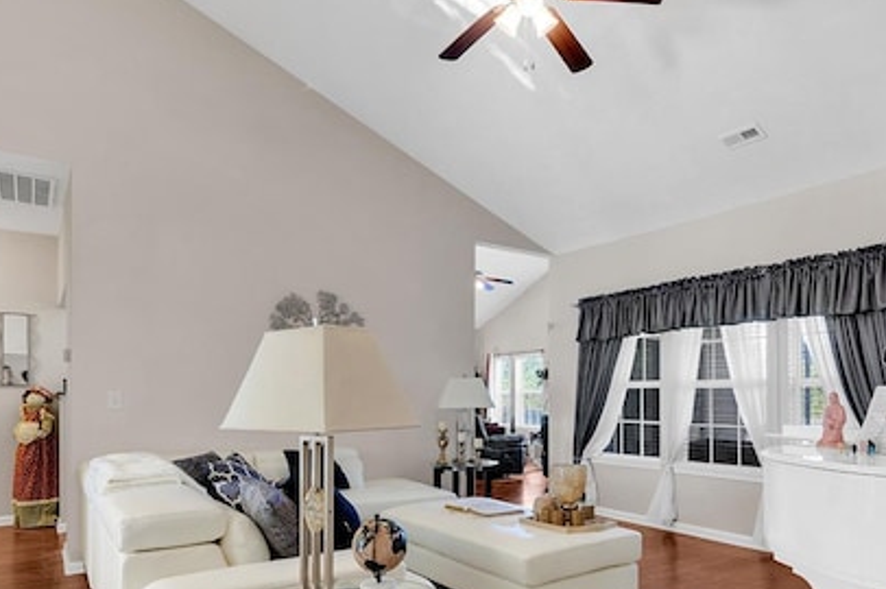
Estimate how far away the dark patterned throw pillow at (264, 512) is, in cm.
286.5
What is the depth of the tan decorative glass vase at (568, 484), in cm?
367.4
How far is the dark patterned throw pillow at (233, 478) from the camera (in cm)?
316.0
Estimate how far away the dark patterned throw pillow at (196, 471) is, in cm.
367.0
